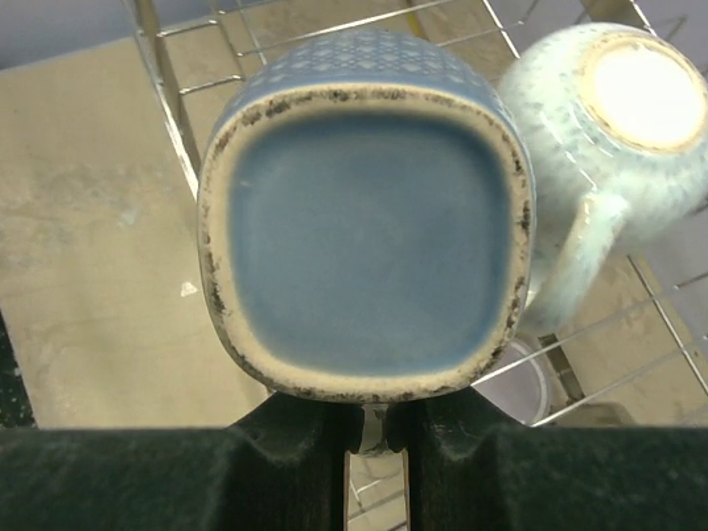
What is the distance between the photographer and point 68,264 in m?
0.573

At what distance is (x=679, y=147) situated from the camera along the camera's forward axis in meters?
0.179

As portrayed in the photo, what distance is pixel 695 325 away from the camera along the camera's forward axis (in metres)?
0.605

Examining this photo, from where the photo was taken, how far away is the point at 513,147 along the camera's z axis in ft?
0.239

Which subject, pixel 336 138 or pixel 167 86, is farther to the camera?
pixel 167 86

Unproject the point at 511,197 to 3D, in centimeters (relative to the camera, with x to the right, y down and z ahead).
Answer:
(2.3, -1.0, 7.5)

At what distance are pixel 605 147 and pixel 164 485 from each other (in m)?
0.187

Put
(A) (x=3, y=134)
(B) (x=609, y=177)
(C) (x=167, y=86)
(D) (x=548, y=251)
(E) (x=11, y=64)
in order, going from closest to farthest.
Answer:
(B) (x=609, y=177) → (D) (x=548, y=251) → (C) (x=167, y=86) → (A) (x=3, y=134) → (E) (x=11, y=64)

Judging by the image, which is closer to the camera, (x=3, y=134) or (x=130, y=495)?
(x=130, y=495)

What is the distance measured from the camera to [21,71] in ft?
2.104

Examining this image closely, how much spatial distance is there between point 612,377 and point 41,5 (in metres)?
0.787

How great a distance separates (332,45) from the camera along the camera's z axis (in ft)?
0.287

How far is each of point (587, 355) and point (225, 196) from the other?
605 millimetres

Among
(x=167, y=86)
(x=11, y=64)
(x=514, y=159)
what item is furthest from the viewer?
(x=11, y=64)

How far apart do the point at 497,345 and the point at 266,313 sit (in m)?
0.036

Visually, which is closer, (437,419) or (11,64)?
(437,419)

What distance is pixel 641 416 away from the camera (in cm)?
57.5

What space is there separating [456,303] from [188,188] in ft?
1.909

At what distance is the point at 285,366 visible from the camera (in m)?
0.080

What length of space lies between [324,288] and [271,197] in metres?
0.015

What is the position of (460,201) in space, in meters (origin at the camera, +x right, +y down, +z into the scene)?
(0.016, -0.010, 0.077)

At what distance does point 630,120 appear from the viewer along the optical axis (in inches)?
7.03

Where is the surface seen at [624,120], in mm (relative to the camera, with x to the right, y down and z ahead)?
(96, -51, 179)
